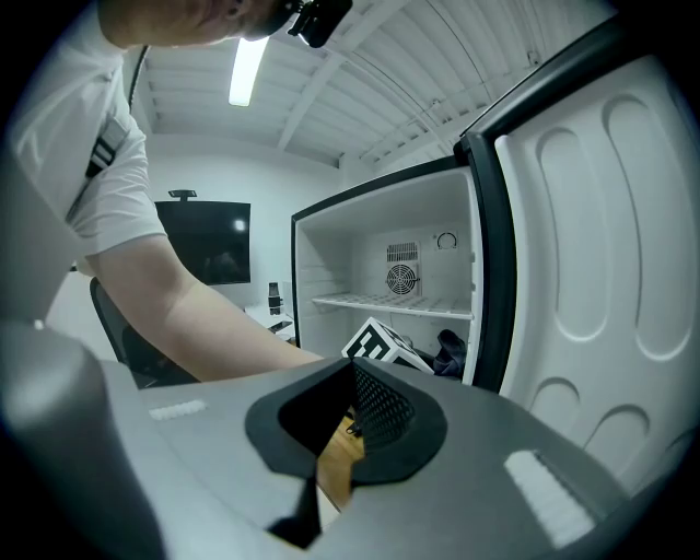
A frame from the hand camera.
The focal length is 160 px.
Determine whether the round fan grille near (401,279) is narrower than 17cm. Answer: Yes
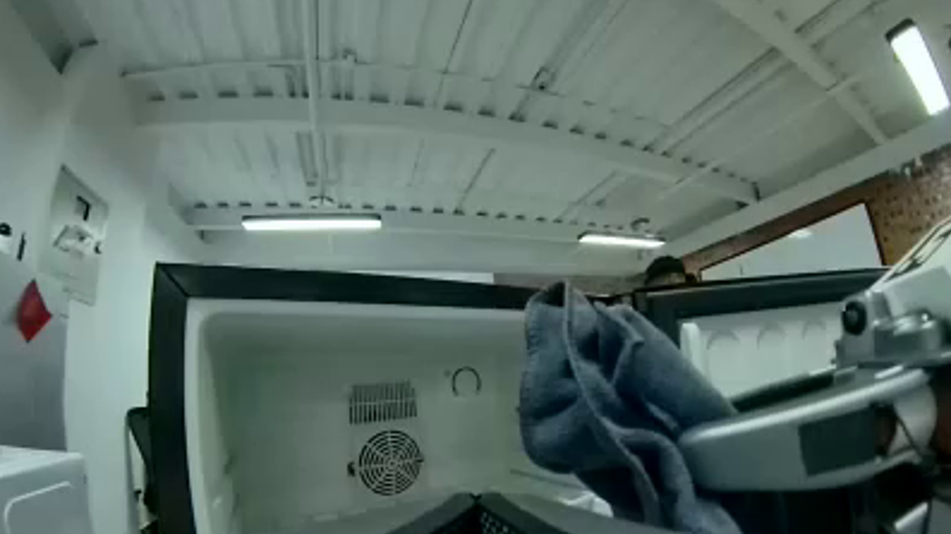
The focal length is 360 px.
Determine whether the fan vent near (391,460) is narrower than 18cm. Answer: Yes
